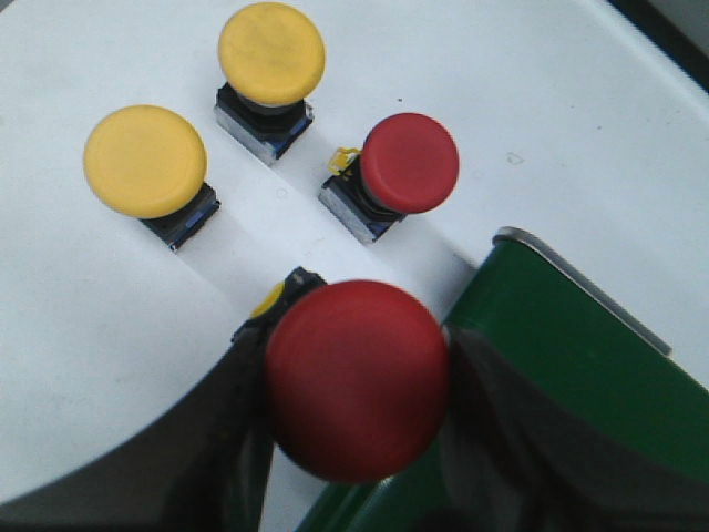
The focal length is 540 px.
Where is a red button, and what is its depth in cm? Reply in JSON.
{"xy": [358, 354], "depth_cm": 10.8}
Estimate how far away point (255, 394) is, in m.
0.095
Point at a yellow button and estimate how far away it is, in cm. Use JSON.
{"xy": [144, 152], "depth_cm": 18.1}
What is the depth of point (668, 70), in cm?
32.8
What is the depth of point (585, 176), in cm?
30.6
